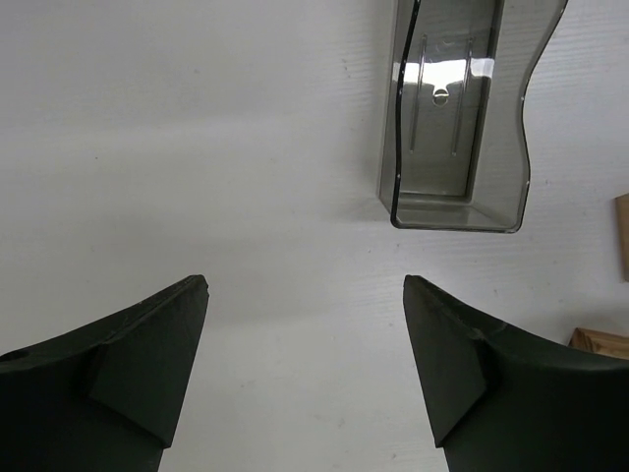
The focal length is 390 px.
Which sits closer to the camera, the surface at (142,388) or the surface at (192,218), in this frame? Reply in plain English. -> That's the surface at (142,388).
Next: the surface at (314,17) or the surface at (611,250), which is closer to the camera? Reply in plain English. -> That would be the surface at (314,17).
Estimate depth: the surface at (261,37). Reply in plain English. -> Roughly 254 mm.
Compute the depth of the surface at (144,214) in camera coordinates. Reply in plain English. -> The camera is 285 mm from the surface at (144,214).
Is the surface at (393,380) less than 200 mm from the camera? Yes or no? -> no
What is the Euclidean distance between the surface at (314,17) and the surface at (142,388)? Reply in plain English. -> It's about 245 mm.
